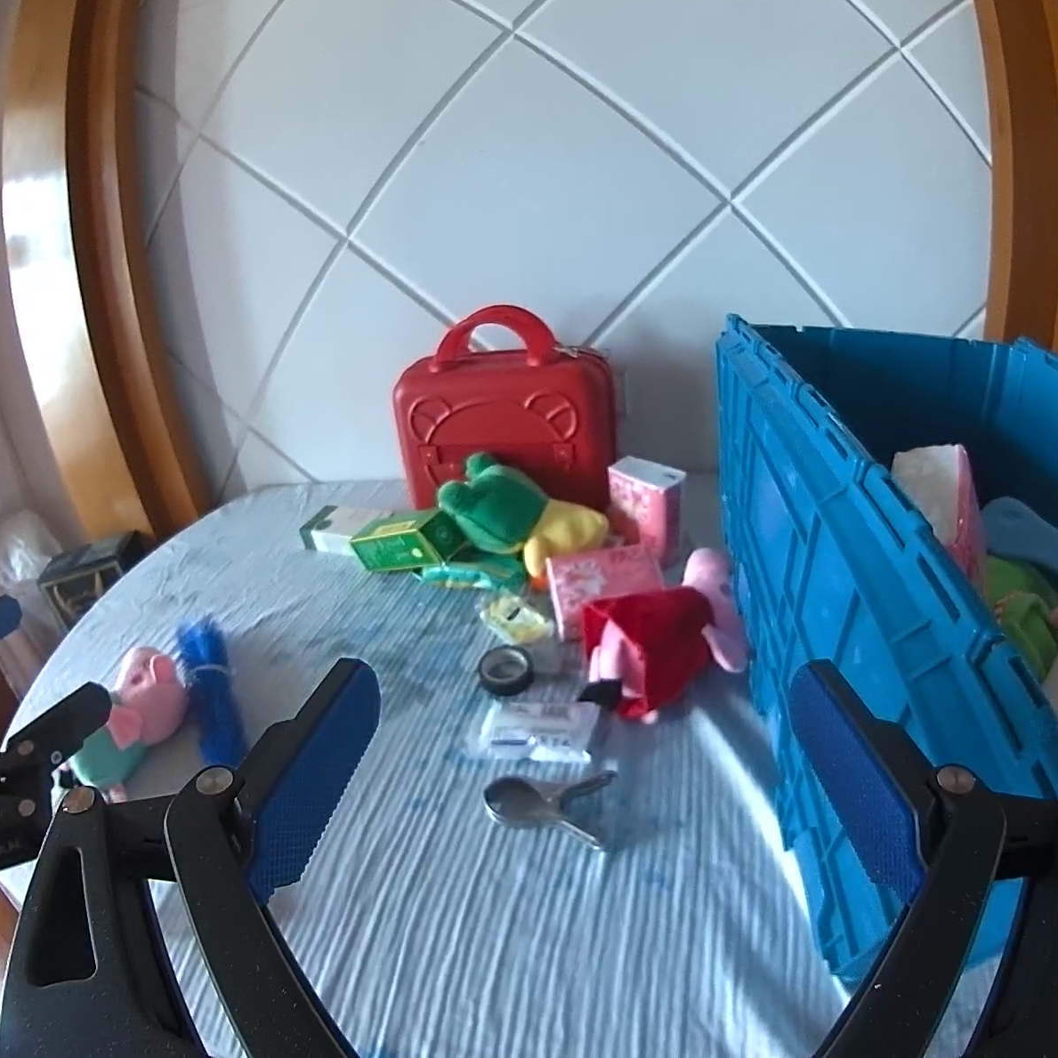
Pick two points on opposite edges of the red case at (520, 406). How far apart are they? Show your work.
Physical size ≈ 29.5 cm
Edge pixels: (391, 405), (616, 408)
Size in the image = √((616 - 391)² + (408 - 405)²) = 225 px
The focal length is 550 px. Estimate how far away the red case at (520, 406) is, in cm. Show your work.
Depth = focal length × physical size / size in the image = 550 × 29.5 / 225 = 72.1 cm
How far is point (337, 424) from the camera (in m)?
0.903
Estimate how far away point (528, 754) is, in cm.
43.4
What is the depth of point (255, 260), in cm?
75.2
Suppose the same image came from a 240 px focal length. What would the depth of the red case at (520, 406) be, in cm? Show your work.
Depth = focal length × physical size / size in the image = 240 × 29.5 / 225 = 31.5 cm
